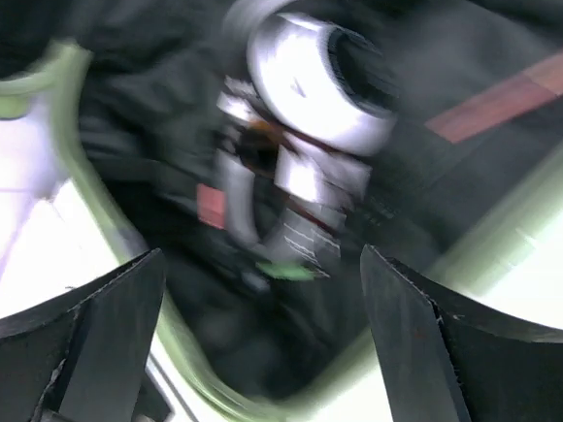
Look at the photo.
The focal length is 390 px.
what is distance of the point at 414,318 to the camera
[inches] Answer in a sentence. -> I'd estimate 3.6 in.
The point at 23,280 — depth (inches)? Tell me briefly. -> 22.2 in or so.
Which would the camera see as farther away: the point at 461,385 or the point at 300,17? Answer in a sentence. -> That would be the point at 300,17.
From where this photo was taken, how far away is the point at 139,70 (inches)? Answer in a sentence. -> The depth is 15.6 in.
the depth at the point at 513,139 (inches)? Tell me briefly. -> Approximately 10.1 in.
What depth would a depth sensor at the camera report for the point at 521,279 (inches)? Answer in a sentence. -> Its depth is about 10.2 in.
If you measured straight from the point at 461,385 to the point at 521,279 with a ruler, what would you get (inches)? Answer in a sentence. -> It comes to 9.0 in.
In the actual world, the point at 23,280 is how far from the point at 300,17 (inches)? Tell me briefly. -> Roughly 22.0 in in a straight line.
